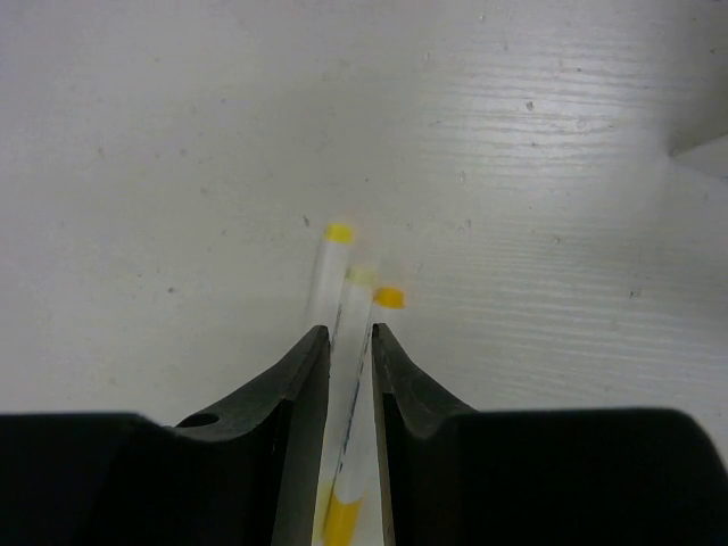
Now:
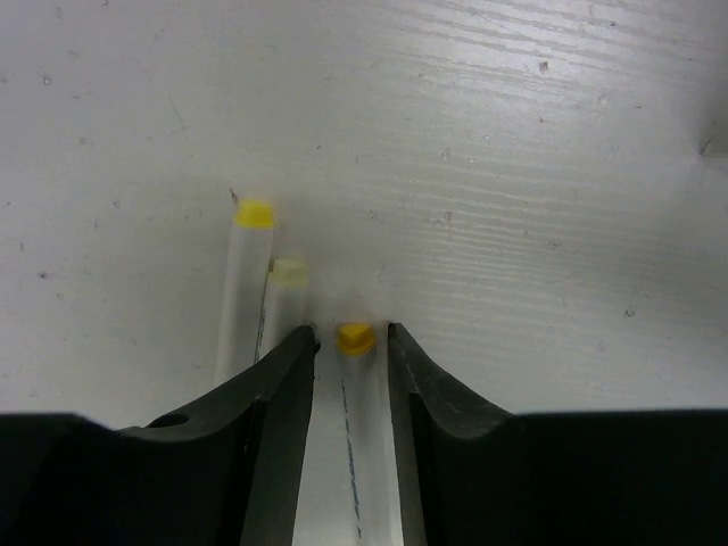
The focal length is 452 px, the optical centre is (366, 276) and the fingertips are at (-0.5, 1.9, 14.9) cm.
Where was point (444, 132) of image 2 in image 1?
[459, 160]
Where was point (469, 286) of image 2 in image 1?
[489, 279]
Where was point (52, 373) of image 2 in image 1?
[172, 368]
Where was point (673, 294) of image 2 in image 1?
[672, 274]
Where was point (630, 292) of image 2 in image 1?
[632, 276]
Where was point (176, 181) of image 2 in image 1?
[266, 213]
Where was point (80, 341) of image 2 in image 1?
[193, 341]
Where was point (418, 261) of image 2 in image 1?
[446, 260]
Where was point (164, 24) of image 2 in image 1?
[259, 108]
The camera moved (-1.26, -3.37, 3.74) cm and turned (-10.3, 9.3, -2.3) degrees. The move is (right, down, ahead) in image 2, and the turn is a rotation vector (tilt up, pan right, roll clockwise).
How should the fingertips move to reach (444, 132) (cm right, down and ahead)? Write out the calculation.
In image 1: (459, 160)
Lens distortion: small
Corrected for the turn = (459, 160) rotated by (10.3, -9.3, 2.3) degrees = (394, 74)
Shift in y = 74 - 132 = -58 px
Pixels from centre = 74 - 276 = -202 px
Depth = (focal length * move down - pixels from centre * move ahead) / shift = (452 * (-3.37) - (-202) * 3.74) / (-58) = (-1523.24 - (-755.48)) / (-58) = -767.76 / (-58) = 13.2 cm
Right of the camera = (x - centre x) * depth / focal length = (444 - 366) * 13.2 / 452 = 2.3 cm
Down from the camera = (y - centre y) * depth / focal length = (132 - 276) * 13.2 / 452 = -4.2 cm
Offset = (right, down, depth) - fingertips = (2.3, -4.2, 13.2) - (-0.5, 1.9, 14.9) = (2.8, -6.1, -1.7) cm
Between the fingers? no
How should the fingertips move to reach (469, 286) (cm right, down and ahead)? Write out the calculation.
In image 1: (489, 279)
Lens distortion: small
Corrected for the turn = (489, 279) rotated by (10.3, -9.3, 2.3) degrees = (415, 201)
Shift in y = 201 - 286 = -85 px
Pixels from centre = 201 - 276 = -75 px
Depth = (focal length * move down - pixels from centre * move ahead) / shift = (452 * (-3.37) - (-75) * 3.74) / (-85) = (-1523.24 - (-280.5)) / (-85) = -1242.74 / (-85) = 14.6 cm
Right of the camera = (x - centre x) * depth / focal length = (469 - 366) * 14.6 / 452 = 3.3 cm
Down from the camera = (y - centre y) * depth / focal length = (286 - 276) * 14.6 / 452 = 0.3 cm
Offset = (right, down, depth) - fingertips = (3.3, 0.3, 14.6) - (-0.5, 1.9, 14.9) = (3.8, -1.6, -0.3) cm
Between the fingers? maybe
